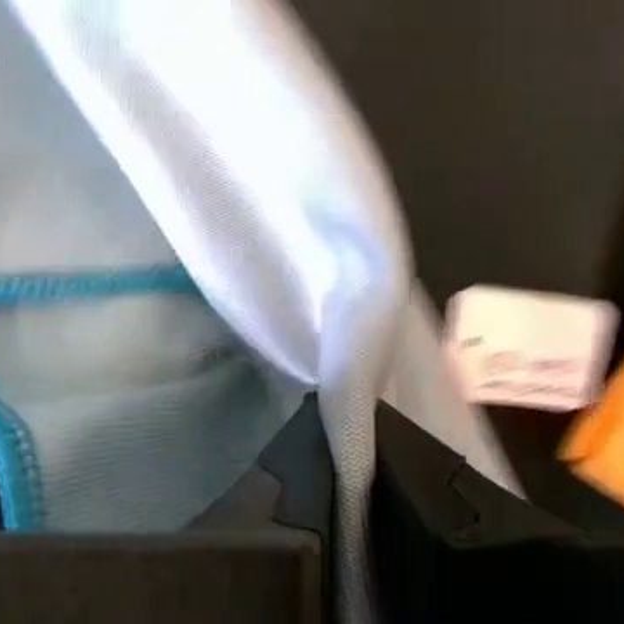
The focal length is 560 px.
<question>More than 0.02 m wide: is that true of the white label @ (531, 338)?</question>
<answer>Yes</answer>
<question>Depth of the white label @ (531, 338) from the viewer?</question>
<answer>7.4 in</answer>
